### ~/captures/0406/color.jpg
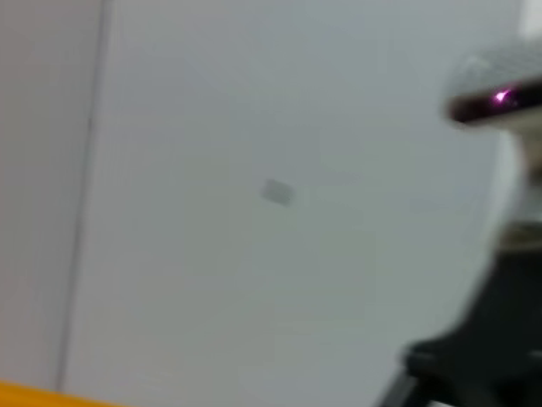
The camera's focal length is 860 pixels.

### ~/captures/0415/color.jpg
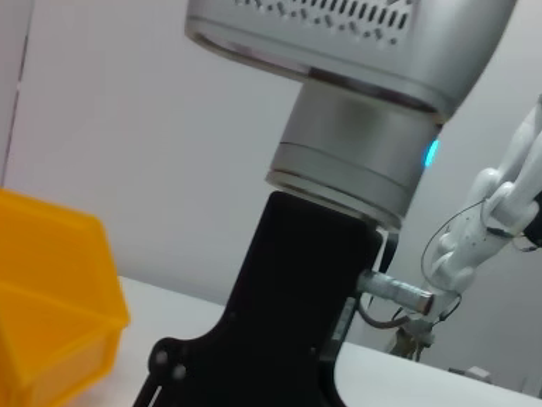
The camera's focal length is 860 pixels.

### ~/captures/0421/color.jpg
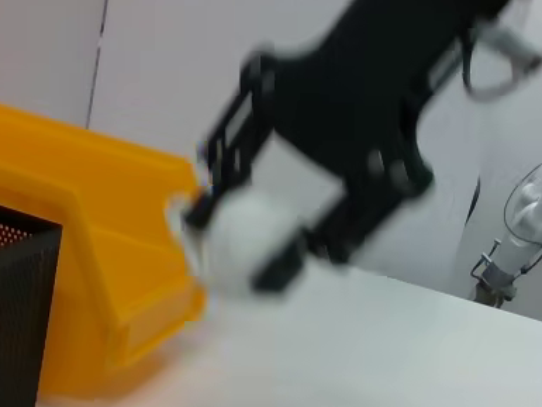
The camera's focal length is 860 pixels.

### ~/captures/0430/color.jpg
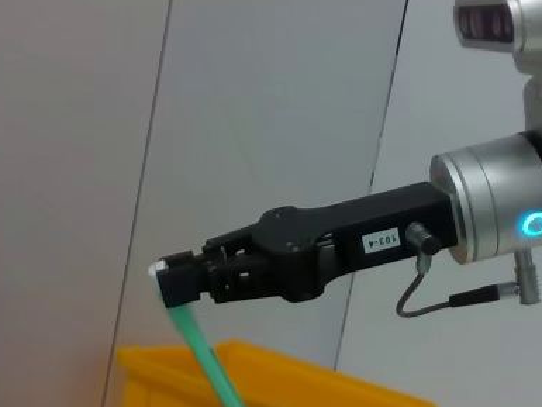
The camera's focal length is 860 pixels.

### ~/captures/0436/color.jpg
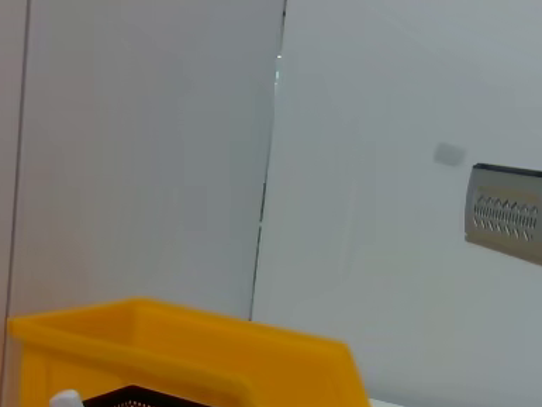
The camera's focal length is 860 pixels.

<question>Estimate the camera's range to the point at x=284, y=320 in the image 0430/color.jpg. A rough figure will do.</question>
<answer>Approximately 847 millimeters.</answer>
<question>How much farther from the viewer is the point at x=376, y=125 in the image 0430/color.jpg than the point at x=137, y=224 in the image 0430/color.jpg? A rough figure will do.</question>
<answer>The point at x=376, y=125 in the image 0430/color.jpg is farther by 335 millimeters.</answer>
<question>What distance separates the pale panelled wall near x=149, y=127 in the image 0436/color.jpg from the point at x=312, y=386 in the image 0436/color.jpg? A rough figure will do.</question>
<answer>That's roughly 265 millimeters.</answer>
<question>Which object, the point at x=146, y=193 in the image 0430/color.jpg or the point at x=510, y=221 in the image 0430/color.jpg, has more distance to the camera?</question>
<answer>Probably the point at x=146, y=193 in the image 0430/color.jpg.</answer>
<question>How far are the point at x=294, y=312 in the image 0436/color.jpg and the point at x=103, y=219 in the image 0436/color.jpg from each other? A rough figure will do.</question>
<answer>Best guess: 339 millimeters.</answer>
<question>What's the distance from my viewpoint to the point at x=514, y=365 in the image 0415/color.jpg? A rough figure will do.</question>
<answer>The depth is 2644 millimeters.</answer>
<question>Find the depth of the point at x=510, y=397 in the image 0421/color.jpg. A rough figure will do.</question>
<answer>Somewhere near 593 millimeters.</answer>
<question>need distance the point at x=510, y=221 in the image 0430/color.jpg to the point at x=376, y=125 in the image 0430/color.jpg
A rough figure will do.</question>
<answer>They're about 542 millimeters apart.</answer>
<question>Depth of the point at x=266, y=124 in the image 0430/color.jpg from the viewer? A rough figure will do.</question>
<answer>The camera is 746 millimeters from the point at x=266, y=124 in the image 0430/color.jpg.</answer>
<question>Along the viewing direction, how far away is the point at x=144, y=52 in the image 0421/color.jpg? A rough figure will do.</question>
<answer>I'd say 882 millimeters.</answer>
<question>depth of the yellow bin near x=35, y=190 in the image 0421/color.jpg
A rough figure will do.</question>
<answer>Maybe 422 millimeters.</answer>
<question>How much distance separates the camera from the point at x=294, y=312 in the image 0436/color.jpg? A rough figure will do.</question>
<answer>954 millimeters.</answer>
